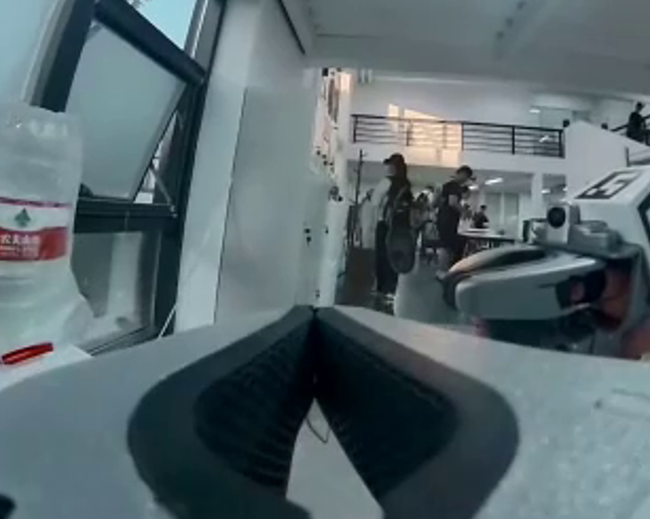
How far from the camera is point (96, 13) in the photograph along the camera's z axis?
2.568 feet

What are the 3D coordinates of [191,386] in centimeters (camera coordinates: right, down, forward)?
(-2.7, 2.8, 6.6)

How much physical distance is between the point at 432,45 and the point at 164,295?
310.5 cm

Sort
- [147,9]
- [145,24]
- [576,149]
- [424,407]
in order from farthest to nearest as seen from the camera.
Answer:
1. [576,149]
2. [147,9]
3. [145,24]
4. [424,407]

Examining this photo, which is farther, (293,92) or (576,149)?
(576,149)

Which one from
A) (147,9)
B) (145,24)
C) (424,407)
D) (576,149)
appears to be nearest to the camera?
(424,407)

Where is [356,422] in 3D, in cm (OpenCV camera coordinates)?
(0.9, 4.9, 9.7)

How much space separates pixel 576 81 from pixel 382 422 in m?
3.81

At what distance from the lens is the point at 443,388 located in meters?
0.07

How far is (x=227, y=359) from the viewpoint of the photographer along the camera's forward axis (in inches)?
3.08

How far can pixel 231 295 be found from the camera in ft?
5.79

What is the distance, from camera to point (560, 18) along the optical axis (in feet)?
5.84

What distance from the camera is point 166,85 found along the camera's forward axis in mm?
1436

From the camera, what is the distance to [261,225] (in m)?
1.69

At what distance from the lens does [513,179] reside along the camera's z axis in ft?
14.73

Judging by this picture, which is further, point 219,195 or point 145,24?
point 219,195

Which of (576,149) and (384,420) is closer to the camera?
(384,420)

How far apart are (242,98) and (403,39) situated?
193.1 centimetres

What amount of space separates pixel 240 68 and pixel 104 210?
42.81 inches

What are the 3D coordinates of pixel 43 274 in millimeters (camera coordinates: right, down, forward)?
(-481, 60, 461)

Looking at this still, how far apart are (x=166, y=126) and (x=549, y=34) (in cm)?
323.3

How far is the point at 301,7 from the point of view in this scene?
1993 millimetres

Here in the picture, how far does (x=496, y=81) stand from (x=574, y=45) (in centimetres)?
86.3
